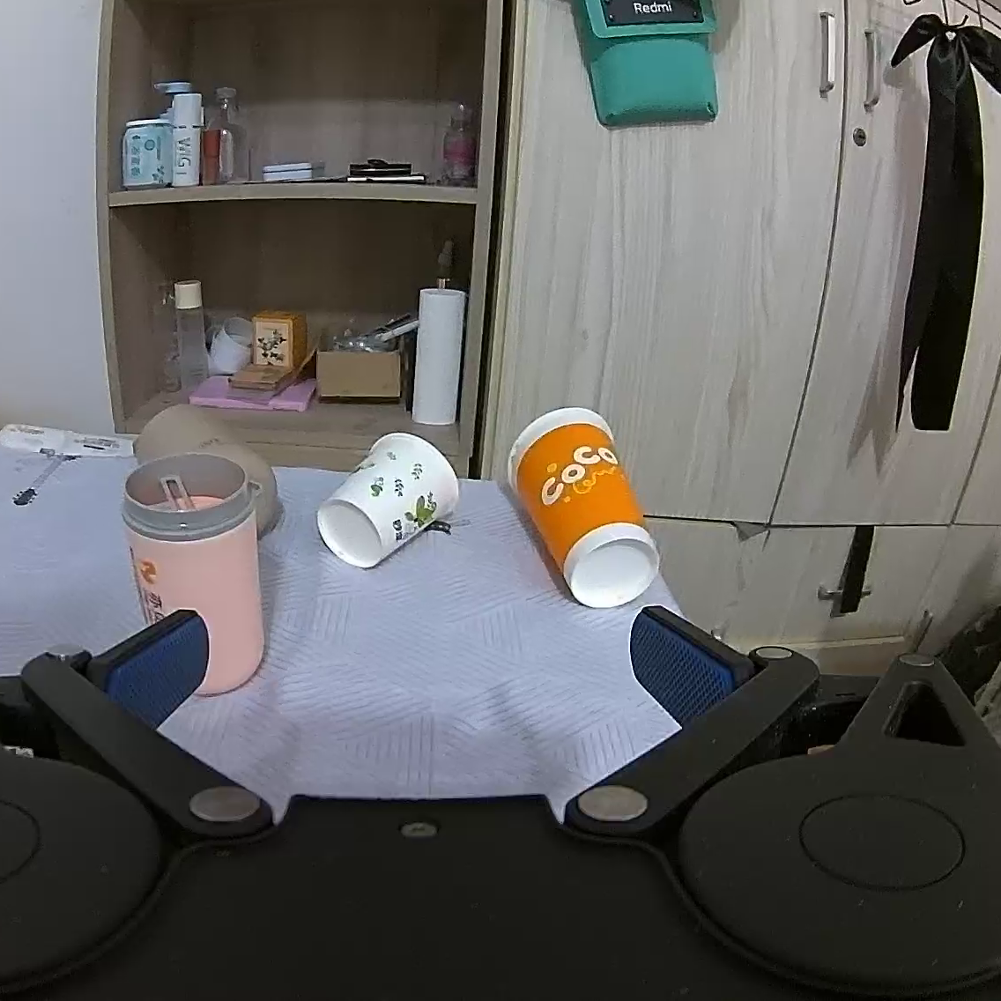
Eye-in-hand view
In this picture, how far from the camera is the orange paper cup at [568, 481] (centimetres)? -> It's roughly 42.4cm from the lens.
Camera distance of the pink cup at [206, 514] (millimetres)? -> The pink cup at [206, 514] sits about 263mm away.
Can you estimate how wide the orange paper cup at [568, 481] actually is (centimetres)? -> About 6.9cm, judging by the image.
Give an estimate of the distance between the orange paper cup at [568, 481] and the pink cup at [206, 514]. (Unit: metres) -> Straight line: 0.247m.
